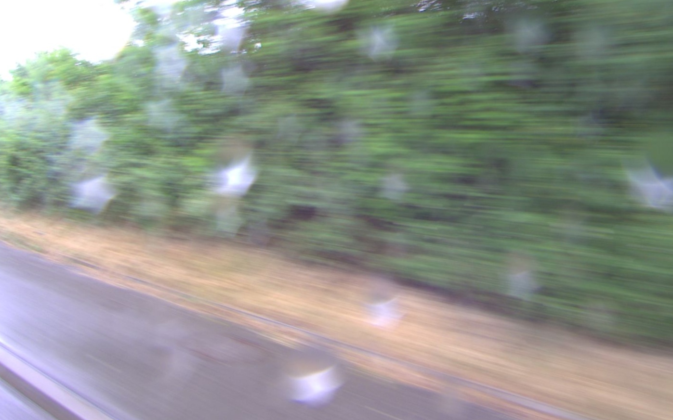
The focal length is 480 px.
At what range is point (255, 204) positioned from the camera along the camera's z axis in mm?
7035

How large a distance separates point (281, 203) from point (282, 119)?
119cm

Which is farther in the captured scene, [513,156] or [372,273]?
[372,273]

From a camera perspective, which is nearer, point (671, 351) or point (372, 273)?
point (671, 351)

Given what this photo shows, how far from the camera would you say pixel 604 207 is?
13.5 ft

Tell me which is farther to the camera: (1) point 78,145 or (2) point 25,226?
(2) point 25,226

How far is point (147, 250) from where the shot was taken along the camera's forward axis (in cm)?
808

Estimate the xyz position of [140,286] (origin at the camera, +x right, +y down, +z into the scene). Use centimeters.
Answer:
(-286, 108, 723)

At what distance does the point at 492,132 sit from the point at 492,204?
831mm

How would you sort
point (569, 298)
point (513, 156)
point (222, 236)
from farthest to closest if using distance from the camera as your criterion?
point (222, 236) → point (513, 156) → point (569, 298)

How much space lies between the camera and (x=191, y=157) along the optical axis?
27.3ft

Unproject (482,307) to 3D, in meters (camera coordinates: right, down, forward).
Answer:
(1.56, 1.00, 4.92)

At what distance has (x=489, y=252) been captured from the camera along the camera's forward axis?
5.04m

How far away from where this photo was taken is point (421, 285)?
5423 millimetres

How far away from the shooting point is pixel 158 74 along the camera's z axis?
8.20 meters

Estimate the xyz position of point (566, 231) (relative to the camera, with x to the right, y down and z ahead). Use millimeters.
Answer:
(2320, 202, 4602)

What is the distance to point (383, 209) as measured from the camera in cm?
564

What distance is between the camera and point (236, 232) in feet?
24.1

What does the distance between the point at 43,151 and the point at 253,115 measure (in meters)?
5.91

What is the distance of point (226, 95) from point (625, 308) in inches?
247

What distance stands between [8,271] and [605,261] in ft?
26.0

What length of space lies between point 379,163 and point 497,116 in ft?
4.93

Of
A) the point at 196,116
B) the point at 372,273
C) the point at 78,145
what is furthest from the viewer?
the point at 78,145
